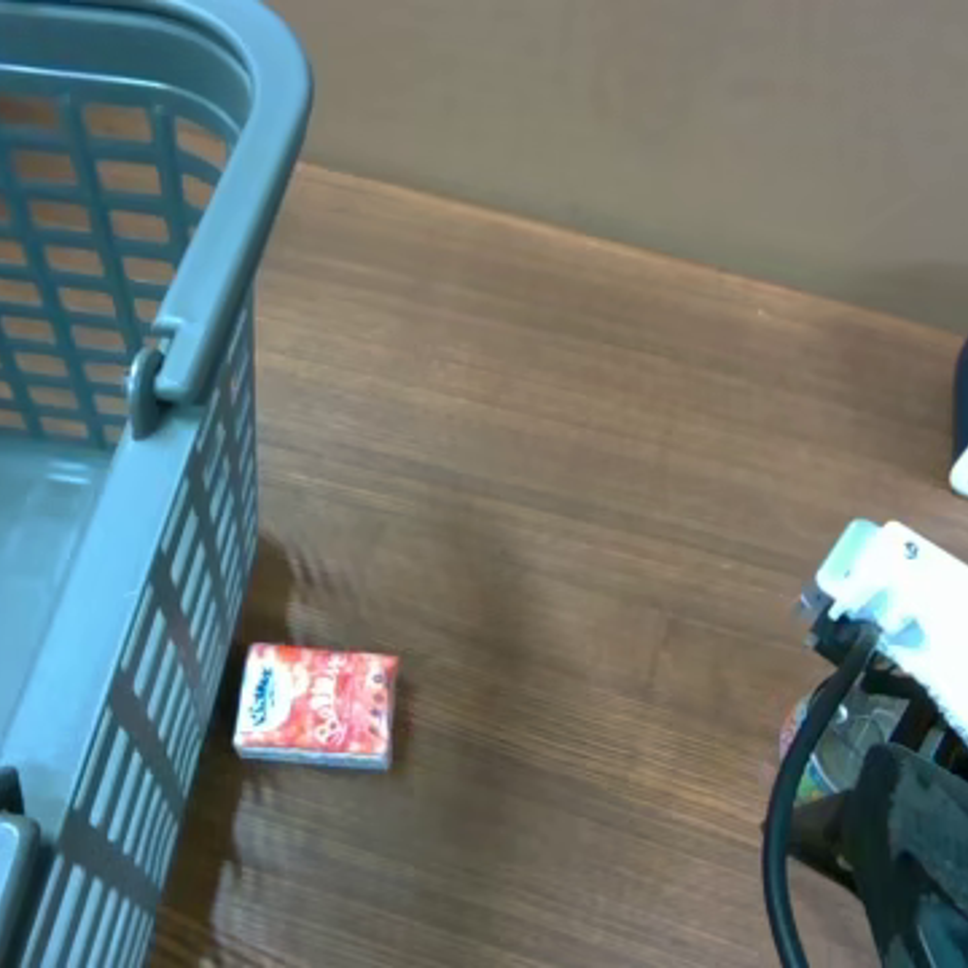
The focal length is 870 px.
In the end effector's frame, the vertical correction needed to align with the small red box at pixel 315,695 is 19.8 cm down.
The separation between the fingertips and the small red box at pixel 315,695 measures 32.8 cm.
